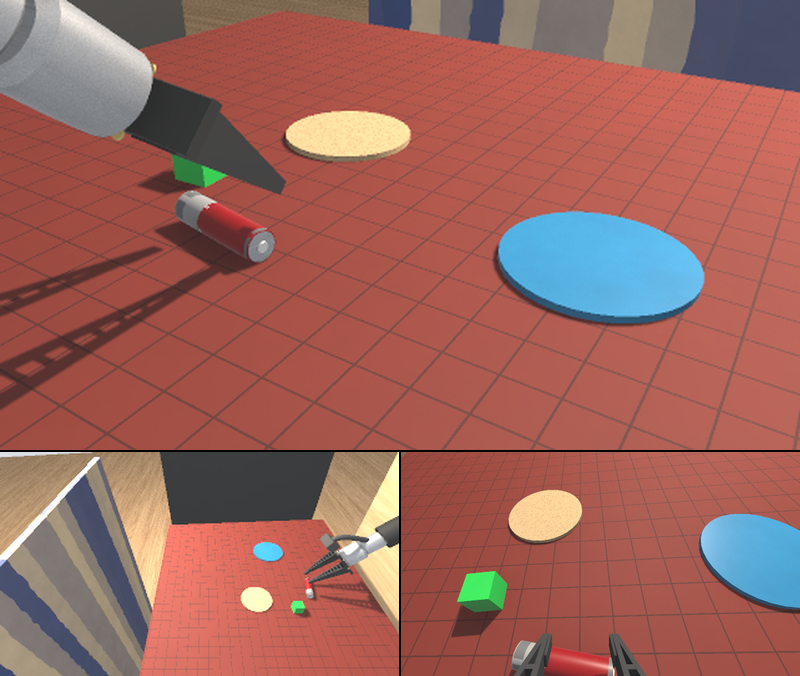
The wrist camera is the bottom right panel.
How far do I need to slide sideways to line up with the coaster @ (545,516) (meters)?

0.042 meters to the left

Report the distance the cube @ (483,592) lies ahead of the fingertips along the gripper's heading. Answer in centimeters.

4.1 centimeters

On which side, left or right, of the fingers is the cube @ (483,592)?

left

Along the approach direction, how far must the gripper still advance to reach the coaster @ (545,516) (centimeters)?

13.3 centimeters

